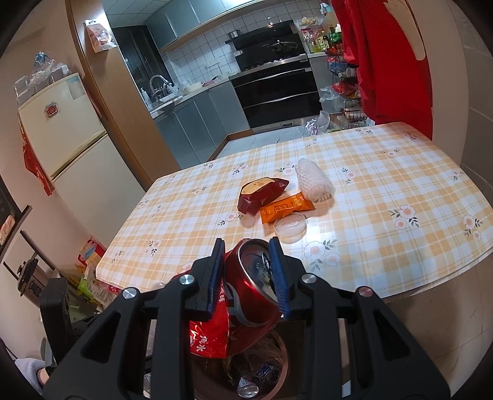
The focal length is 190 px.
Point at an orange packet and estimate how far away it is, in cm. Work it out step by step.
Location: (285, 211)
Endpoints: (260, 216), (309, 200)
Size in pixels = sqrt((309 - 260)^2 + (216 - 200)^2) = 52 px
Real size: about 11.3 cm
Distance from the camera = focal length * real size / size in pixels = 190 * 11.3 / 52 = 41.3 cm
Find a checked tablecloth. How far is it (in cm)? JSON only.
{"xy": [385, 191], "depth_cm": 34.5}
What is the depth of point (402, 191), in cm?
32.1
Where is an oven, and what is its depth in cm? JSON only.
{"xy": [277, 95], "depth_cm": 189.4}
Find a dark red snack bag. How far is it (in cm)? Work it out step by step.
Location: (262, 194)
Endpoints: (237, 209), (278, 178)
Size in pixels = sqrt((278 - 237)^2 + (209 - 178)^2) = 51 px
Real size: about 12.7 cm
Distance from the camera = focal length * real size / size in pixels = 190 * 12.7 / 51 = 47.3 cm
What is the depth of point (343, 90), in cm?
119.0
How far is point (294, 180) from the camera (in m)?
0.495
